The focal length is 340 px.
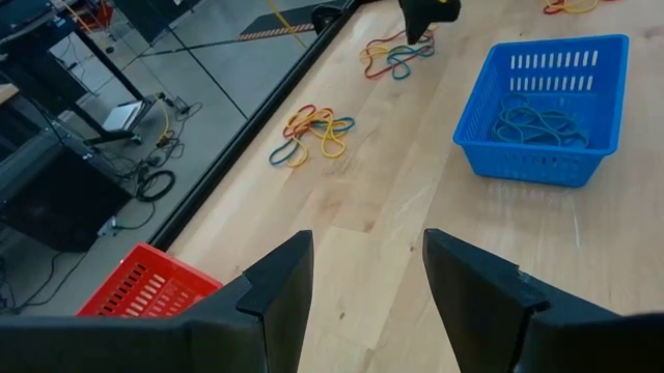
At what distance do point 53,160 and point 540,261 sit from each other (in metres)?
2.52

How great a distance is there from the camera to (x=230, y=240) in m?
0.40

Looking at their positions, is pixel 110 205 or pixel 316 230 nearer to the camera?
pixel 316 230

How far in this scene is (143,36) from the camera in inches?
167.15

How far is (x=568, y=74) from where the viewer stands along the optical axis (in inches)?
13.14

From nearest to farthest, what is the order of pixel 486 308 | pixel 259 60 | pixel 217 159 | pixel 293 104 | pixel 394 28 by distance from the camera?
1. pixel 486 308
2. pixel 217 159
3. pixel 293 104
4. pixel 394 28
5. pixel 259 60

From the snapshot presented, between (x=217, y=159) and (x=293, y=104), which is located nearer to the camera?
(x=217, y=159)

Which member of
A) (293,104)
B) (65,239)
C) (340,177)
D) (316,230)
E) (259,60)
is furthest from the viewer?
(259,60)

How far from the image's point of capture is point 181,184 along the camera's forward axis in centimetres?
218.7

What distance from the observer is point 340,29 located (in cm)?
67.0

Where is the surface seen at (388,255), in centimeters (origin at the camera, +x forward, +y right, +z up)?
(30.7, 4.9, -6.0)

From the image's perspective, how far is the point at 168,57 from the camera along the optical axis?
13.490 feet

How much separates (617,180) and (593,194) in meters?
0.02

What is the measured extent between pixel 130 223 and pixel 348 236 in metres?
2.21

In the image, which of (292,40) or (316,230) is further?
(292,40)

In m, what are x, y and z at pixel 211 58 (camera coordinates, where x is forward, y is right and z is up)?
(3.566, -1.317, 1.403)

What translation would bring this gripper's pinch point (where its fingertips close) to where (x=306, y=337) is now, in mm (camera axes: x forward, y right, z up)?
(175, -34, -106)

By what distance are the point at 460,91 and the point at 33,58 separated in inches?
120.85

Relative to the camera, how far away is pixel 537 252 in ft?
0.85

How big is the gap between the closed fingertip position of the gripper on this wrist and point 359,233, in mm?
227

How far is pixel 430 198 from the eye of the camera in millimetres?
330

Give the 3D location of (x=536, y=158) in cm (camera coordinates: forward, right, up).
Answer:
(26.3, 16.0, 2.5)

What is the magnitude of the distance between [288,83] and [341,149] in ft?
0.72

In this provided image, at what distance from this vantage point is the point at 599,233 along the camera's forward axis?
0.25 metres

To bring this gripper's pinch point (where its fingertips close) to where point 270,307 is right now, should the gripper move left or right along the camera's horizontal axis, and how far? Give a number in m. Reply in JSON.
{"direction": "left", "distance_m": 0.022}

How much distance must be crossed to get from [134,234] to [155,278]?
1.94 meters

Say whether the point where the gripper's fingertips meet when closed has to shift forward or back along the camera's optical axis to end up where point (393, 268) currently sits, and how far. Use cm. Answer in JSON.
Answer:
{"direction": "forward", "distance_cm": 18.7}
